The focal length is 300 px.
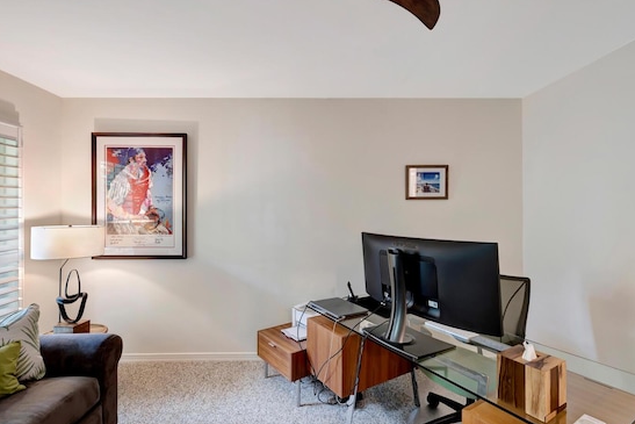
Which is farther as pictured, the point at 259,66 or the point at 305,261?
the point at 305,261

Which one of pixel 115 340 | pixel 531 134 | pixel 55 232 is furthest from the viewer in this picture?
pixel 531 134

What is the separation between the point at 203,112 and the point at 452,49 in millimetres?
2032

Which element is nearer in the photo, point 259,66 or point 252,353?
point 259,66

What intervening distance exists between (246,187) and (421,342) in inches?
73.7

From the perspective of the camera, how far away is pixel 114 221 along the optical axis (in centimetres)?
264

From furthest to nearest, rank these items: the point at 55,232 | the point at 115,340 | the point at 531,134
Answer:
1. the point at 531,134
2. the point at 55,232
3. the point at 115,340

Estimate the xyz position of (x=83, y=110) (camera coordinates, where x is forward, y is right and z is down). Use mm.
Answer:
(2656, -2085, -895)

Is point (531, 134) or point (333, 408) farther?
point (531, 134)

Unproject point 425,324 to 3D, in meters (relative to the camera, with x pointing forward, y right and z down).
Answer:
(1.83, 0.66, 0.69)

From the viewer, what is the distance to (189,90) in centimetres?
254

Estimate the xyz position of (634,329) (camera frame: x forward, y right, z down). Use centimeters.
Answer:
(182, 190, 71)

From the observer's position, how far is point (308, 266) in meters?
2.72

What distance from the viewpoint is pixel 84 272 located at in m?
2.64

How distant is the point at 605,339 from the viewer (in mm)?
1984

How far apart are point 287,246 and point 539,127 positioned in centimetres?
237

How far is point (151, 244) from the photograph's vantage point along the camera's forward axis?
104 inches

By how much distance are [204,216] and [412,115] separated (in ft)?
6.85

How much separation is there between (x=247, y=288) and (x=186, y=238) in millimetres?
708

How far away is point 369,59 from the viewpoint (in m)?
2.04

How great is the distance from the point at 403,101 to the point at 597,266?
74.7 inches

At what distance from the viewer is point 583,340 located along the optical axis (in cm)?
214

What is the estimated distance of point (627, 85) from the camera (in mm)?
1876
